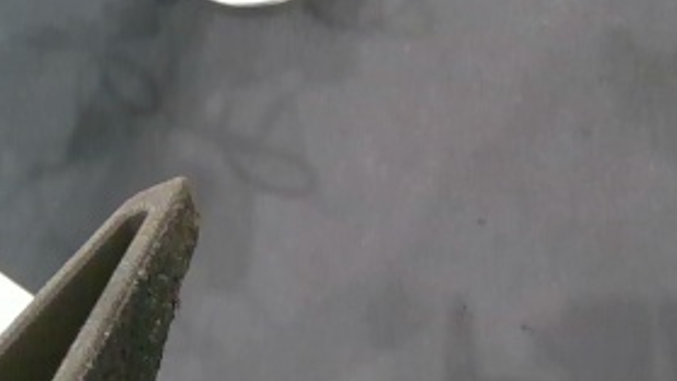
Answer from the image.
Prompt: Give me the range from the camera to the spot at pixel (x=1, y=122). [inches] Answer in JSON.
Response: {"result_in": 19.6}

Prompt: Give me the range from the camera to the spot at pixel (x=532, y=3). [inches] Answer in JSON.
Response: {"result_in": 15.7}

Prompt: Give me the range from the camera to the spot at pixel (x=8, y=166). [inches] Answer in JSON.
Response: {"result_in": 19.4}

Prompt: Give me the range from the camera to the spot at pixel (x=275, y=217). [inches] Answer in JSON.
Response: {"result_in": 17.1}

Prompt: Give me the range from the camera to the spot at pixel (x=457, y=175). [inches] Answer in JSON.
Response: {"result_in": 15.9}

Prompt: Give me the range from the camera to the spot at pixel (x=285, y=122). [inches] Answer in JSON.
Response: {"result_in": 17.2}

